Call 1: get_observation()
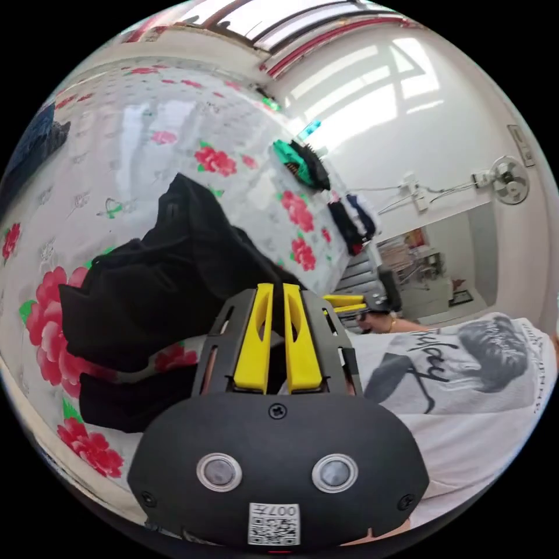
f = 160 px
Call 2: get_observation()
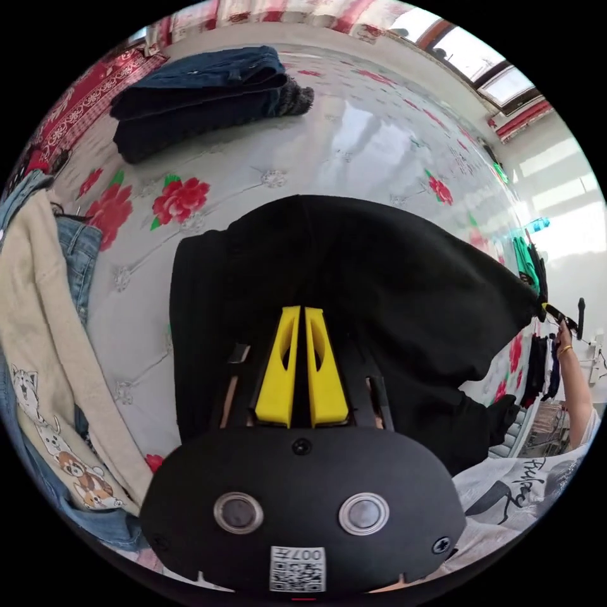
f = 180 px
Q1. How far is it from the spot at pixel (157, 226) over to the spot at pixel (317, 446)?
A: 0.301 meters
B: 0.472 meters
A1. A

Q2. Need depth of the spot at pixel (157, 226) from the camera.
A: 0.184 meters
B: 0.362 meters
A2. A

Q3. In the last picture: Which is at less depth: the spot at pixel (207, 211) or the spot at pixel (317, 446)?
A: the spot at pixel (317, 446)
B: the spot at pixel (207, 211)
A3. A

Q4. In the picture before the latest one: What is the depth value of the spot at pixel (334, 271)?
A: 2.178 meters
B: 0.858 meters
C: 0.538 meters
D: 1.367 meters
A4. B

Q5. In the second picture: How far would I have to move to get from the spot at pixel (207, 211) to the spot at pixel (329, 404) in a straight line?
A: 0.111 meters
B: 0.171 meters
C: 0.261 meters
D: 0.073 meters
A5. C

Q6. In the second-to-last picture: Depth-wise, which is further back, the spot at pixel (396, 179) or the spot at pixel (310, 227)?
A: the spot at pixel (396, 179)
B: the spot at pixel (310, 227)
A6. A

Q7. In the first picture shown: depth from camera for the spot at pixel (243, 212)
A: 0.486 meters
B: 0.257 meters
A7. A

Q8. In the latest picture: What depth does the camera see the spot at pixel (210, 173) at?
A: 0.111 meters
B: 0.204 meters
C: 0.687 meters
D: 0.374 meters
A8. B

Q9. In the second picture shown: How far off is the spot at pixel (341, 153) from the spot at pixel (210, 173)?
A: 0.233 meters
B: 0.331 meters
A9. A

